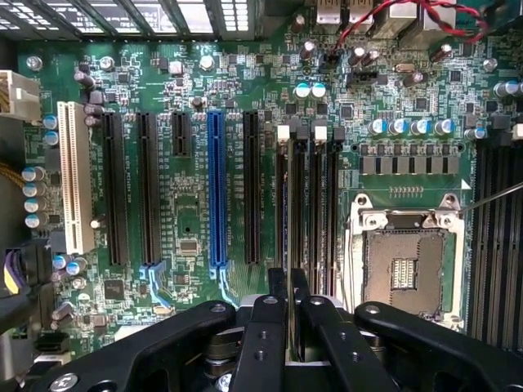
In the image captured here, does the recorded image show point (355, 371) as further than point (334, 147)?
No

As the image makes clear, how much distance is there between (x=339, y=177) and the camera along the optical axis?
0.197m

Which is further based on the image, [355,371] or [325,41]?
[325,41]

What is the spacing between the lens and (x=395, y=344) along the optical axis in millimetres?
101

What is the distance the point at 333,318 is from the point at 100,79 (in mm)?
181

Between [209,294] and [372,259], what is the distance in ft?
0.345

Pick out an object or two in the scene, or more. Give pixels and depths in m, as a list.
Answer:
- ram (290,204): 0.194 m

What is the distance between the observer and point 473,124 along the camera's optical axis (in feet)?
0.637

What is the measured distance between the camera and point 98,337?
20.3 centimetres

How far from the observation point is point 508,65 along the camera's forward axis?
194 millimetres

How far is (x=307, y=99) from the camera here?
192mm

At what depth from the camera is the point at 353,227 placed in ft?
0.648

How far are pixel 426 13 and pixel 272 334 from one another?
170 mm

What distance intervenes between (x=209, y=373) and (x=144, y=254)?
10.2cm

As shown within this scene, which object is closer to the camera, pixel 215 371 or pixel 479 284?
pixel 215 371

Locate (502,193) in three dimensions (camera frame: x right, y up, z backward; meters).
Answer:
(0.126, 0.003, -0.165)

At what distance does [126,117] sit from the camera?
0.191 metres

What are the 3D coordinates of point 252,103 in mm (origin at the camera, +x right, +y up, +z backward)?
(-5, 58, -192)
